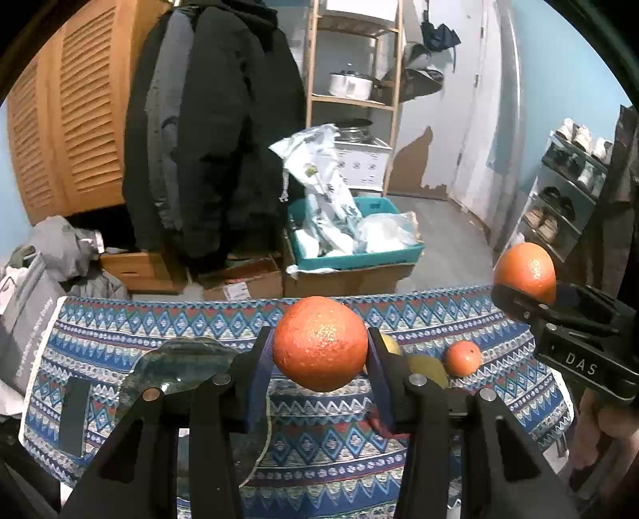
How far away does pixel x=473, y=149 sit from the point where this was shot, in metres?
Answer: It's about 1.426 m away.
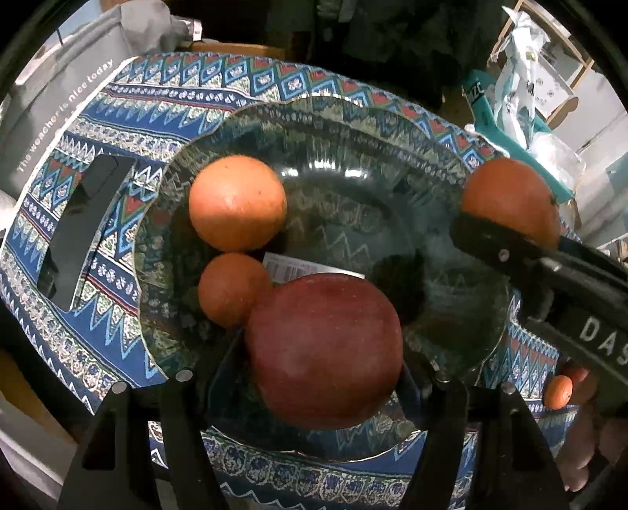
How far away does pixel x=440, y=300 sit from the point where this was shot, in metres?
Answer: It's about 0.167 m away.
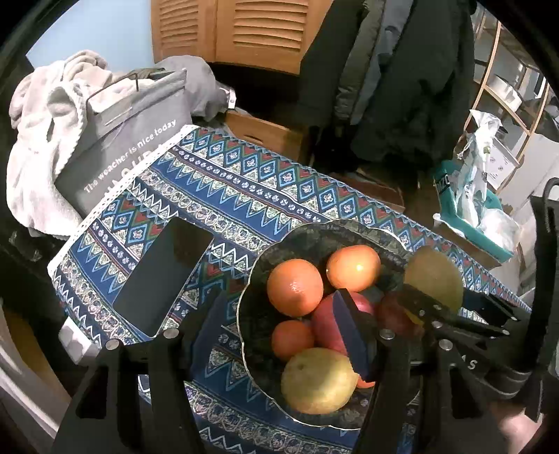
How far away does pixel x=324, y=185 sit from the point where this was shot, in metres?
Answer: It's about 0.333 m away.
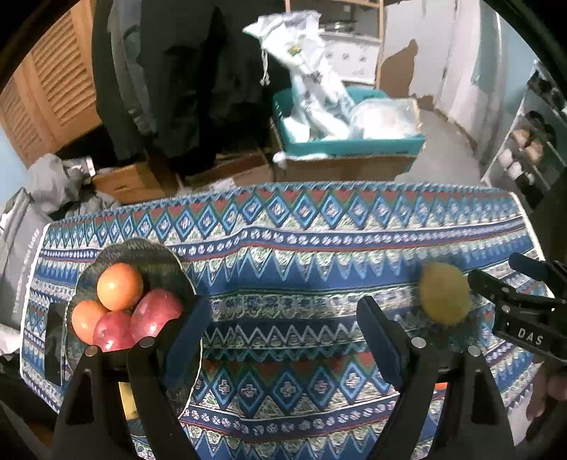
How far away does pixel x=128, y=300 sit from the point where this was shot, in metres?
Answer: It's about 0.206 m away.
